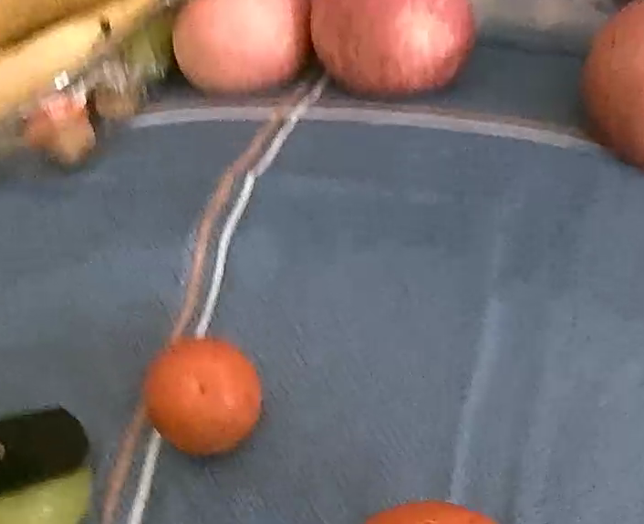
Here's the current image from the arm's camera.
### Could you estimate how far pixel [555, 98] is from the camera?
263 mm

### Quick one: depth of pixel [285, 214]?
230 mm

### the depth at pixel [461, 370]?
175 mm

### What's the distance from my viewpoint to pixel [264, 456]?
171 mm

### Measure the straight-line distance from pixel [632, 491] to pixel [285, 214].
165 mm

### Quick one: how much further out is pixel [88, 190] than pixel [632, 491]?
137 mm

